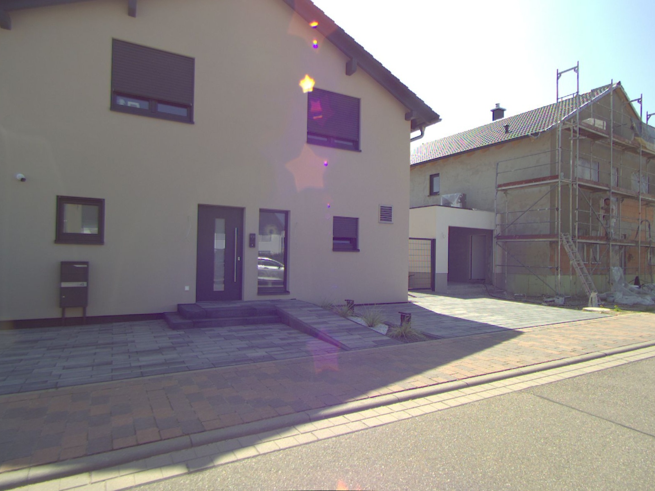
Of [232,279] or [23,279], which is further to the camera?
[232,279]

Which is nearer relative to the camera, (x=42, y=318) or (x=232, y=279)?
(x=42, y=318)

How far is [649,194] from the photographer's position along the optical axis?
59.3 ft

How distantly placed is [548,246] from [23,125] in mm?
16306

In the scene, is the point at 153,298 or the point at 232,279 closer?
the point at 153,298

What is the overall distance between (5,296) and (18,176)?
6.87 feet

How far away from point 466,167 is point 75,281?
53.2 ft

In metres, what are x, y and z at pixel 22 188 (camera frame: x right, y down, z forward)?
(-5.56, -1.01, 7.40)

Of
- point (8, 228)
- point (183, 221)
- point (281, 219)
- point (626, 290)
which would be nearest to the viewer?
point (8, 228)

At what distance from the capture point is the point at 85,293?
785cm

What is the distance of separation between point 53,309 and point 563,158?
17.5m

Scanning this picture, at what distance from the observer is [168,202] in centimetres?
859

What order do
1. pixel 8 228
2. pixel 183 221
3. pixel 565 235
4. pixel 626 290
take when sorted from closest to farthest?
1. pixel 8 228
2. pixel 183 221
3. pixel 565 235
4. pixel 626 290

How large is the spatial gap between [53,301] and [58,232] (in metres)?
1.26

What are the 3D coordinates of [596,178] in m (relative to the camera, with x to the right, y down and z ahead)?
(11.71, -2.79, 17.45)

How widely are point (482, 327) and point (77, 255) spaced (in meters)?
7.79

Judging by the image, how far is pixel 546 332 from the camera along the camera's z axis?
7.13 metres

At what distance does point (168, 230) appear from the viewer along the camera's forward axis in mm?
8585

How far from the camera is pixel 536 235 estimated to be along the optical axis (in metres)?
14.7

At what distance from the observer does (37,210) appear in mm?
7501

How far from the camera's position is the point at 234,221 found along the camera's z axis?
9368mm

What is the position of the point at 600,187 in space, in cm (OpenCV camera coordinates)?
(1082, -222, 1587)

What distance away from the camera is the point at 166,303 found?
8.53 metres
